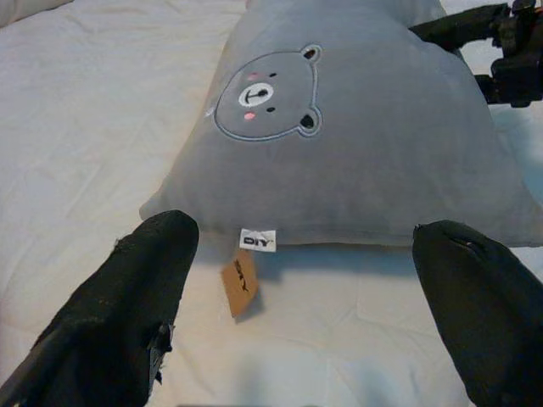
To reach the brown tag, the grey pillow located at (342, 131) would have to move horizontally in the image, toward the left.
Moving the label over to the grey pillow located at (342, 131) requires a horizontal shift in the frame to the right.
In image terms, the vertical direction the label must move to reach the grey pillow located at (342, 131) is up.
